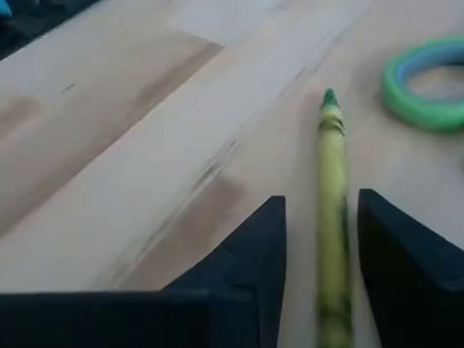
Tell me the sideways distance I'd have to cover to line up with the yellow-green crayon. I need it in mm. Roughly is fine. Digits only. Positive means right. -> +3
